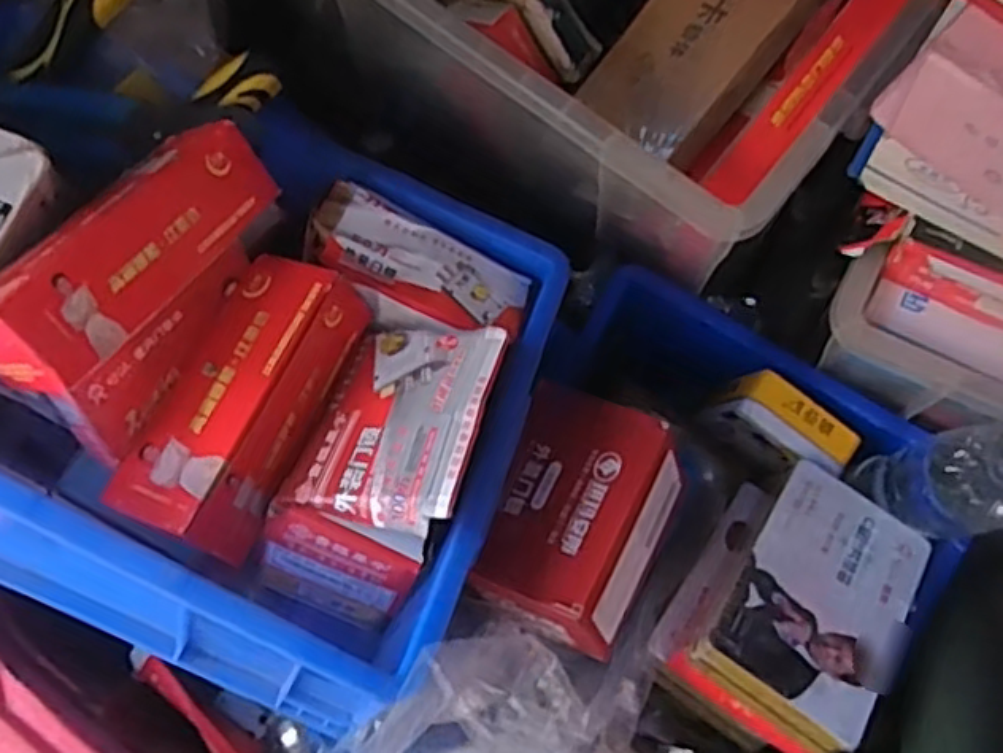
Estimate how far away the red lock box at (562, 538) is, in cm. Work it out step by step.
Endpoints: (623, 405), (543, 630)
Actual span ≈ 14.6 cm
Span in the image = √((623 − 543)² + (630 − 405)²) = 239 px
Focal length ≈ 930 px
Distance = focal length × actual span ÷ span in the image = 930 × 14.6 ÷ 239 = 56.8 cm
